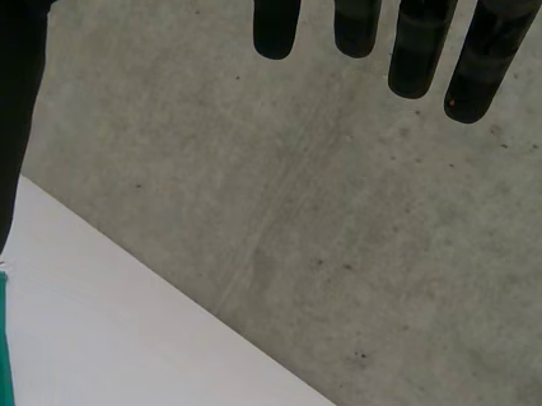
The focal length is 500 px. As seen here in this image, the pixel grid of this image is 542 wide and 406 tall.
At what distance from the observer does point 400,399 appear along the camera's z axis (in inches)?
24.90

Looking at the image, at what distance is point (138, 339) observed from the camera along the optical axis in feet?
1.82

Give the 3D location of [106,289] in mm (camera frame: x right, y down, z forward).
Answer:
(-210, 111, 629)

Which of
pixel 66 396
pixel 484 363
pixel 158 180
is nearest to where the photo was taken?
pixel 66 396

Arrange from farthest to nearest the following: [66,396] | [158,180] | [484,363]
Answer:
[158,180]
[484,363]
[66,396]

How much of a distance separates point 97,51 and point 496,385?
0.76m

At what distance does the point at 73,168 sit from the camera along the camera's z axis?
836 millimetres

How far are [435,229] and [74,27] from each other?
0.66 m

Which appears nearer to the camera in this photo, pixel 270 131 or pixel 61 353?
pixel 61 353

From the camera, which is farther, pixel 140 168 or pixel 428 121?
pixel 140 168

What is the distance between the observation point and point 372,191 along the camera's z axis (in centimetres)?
65.6

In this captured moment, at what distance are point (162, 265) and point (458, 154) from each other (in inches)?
17.73

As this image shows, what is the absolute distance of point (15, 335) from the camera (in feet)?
1.48

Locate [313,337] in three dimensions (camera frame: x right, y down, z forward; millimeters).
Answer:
(58, 184, 677)

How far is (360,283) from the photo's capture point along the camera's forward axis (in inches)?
25.85

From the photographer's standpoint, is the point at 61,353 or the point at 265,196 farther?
the point at 265,196

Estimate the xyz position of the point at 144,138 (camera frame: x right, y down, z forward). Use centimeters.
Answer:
(-19.8, -10.1, 78.6)

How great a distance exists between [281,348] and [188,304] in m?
0.15

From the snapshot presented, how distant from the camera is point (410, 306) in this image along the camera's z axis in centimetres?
63.3

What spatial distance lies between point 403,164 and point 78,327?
0.43m

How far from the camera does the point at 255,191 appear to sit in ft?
2.35

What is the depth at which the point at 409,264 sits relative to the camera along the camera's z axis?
2.085ft

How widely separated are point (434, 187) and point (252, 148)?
25.3 centimetres
